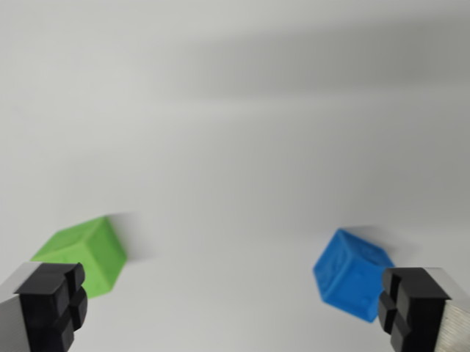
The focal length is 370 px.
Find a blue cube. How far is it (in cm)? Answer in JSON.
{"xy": [348, 270], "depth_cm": 33.8}
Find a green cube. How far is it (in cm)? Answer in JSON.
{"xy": [90, 243], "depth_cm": 33.4}
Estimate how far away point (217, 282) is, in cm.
40.2
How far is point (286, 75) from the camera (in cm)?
33.2
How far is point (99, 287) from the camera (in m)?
0.343
